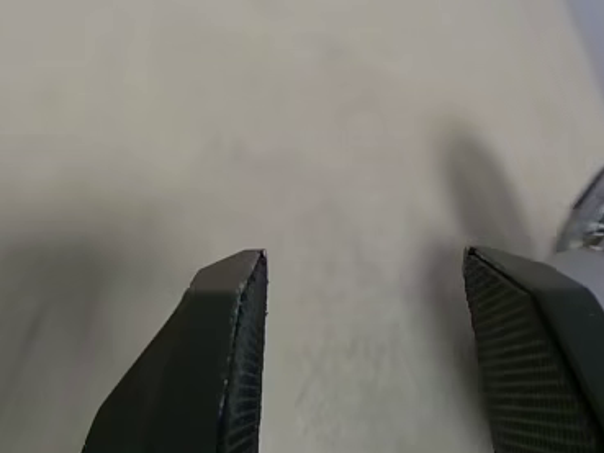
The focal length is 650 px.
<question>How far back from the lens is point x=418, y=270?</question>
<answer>22.9 centimetres</answer>
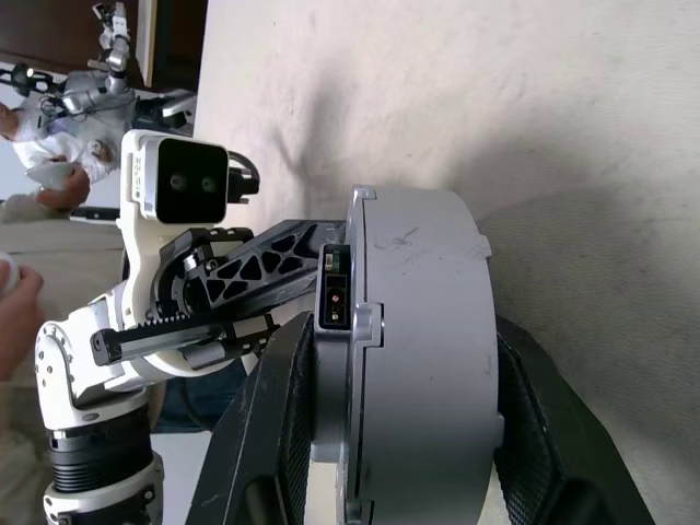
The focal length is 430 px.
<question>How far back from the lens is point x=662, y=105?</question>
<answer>8.3 centimetres</answer>
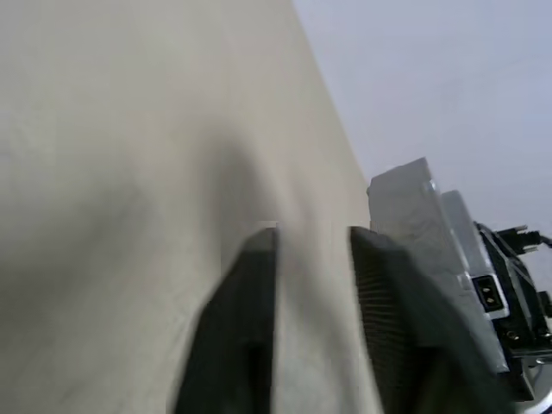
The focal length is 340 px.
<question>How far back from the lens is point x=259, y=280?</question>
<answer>7.4 centimetres</answer>
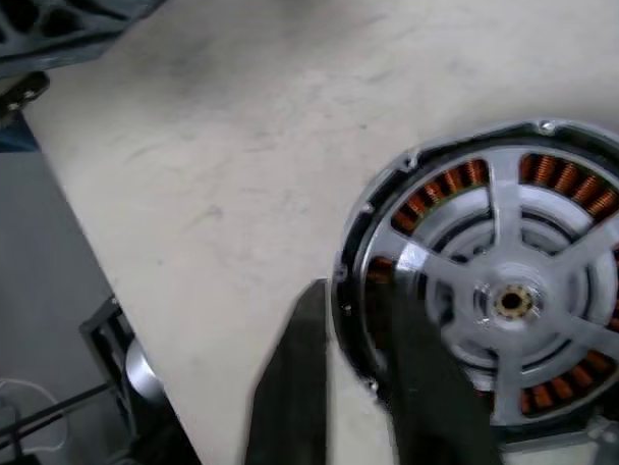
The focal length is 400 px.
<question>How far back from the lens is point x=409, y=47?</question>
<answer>14.0 centimetres</answer>
